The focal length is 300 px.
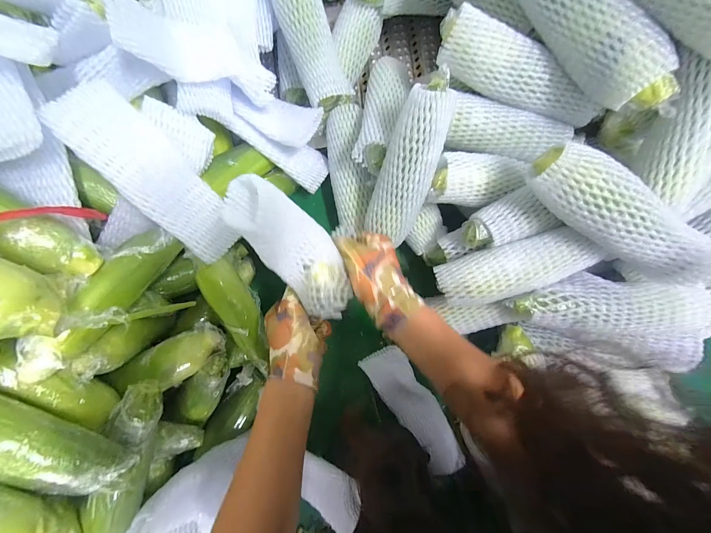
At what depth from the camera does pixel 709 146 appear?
0.308 m

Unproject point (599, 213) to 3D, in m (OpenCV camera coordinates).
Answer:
(0.255, -0.055, 0.319)

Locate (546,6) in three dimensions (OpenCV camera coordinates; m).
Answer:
(0.210, -0.286, 0.335)

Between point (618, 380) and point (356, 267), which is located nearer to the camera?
point (356, 267)

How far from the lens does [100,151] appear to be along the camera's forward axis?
30.0 cm

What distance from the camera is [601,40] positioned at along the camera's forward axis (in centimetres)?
31.2

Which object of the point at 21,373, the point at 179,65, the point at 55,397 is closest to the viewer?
the point at 21,373

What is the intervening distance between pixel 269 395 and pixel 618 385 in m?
0.496

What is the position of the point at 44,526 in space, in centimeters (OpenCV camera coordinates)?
(-25.6, 21.4, 25.1)

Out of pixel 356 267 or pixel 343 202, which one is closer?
pixel 356 267

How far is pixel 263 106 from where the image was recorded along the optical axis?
17.85 inches

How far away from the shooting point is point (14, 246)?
0.864 feet

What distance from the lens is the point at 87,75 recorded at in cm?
33.7

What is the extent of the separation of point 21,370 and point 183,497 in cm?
23.7

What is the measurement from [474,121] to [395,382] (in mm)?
391

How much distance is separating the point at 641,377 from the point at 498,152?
0.375 metres

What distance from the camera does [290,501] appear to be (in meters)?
0.290

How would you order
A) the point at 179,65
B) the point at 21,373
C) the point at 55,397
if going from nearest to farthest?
1. the point at 21,373
2. the point at 55,397
3. the point at 179,65

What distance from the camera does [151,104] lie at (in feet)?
1.069

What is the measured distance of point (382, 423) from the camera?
49.2 cm

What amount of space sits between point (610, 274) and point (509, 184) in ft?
0.710

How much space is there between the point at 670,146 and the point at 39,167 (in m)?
0.657

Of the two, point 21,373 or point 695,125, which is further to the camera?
point 695,125
